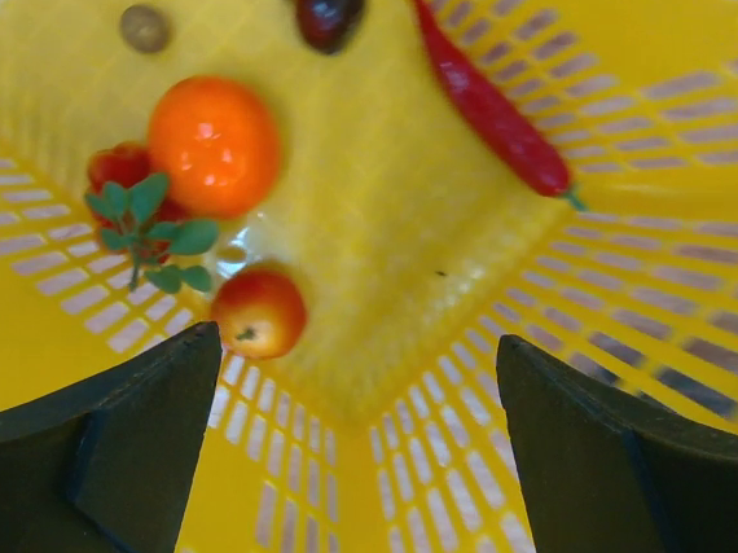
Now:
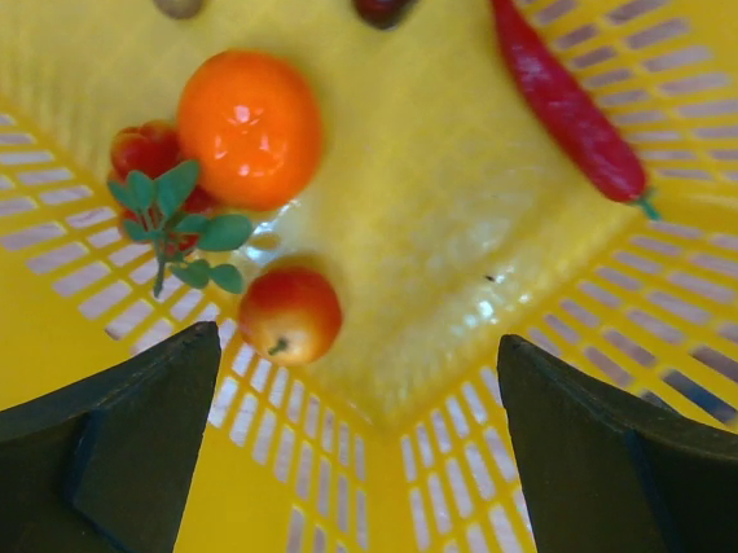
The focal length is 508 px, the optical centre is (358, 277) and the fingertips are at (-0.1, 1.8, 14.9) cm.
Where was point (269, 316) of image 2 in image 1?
[238, 312]
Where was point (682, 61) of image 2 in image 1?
[578, 68]
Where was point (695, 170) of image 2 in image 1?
[608, 163]
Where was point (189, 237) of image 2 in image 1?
[162, 243]
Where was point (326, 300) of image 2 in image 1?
[291, 297]
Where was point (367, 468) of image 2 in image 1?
[337, 455]
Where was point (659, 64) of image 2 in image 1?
[562, 71]
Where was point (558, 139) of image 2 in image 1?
[491, 145]
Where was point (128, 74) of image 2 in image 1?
[102, 103]
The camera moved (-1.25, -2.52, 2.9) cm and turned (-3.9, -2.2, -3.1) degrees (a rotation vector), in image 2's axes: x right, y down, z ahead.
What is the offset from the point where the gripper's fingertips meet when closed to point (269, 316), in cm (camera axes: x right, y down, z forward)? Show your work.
In image 1: (238, 312)
Lens distortion: small
Without the rotation = (238, 312) rotated by (3.9, 2.2, 3.1) degrees = (258, 271)
Shift in y = 271 - 316 = -45 px
Pixels from centre = 271 - 277 = -6 px
Depth = (focal length * move down - pixels from centre * move ahead) / shift = (508 * (-2.52) - (-6) * 2.9) / (-45) = (-1280.16 - (-17.4)) / (-45) = -1262.76 / (-45) = 28.1 cm
Right of the camera = (x - centre x) * depth / focal length = (269 - 358) * 28.1 / 508 = -4.9 cm
Down from the camera = (y - centre y) * depth / focal length = (316 - 277) * 28.1 / 508 = 2.2 cm
Offset = (right, down, depth) - fingertips = (-4.9, 2.2, 28.1) - (-0.1, 1.8, 14.9) = (-4.8, 0.4, 13.2) cm
Between the fingers? no
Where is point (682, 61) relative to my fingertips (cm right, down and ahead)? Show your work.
In image 1: (578, 68)
Lens distortion: small
Without the rotation = (578, 68) rotated by (3.9, 2.2, 3.1) degrees = (621, 36)
Shift in x = 621 - 682 = -61 px
Pixels from centre = 621 - 358 = 263 px
Depth = (focal length * move right - pixels from centre * move ahead) / shift = (508 * (-1.25) - 263 * 2.9) / (-61) = (-635 - 762.7) / (-61) = -1397.7 / (-61) = 22.9 cm
Right of the camera ~ 14.8 cm
Down from the camera ~ -10.0 cm
Offset = (right, down, depth) - fingertips = (14.8, -10.0, 22.9) - (-0.1, 1.8, 14.9) = (14.9, -11.8, 8.0) cm
Between the fingers? no
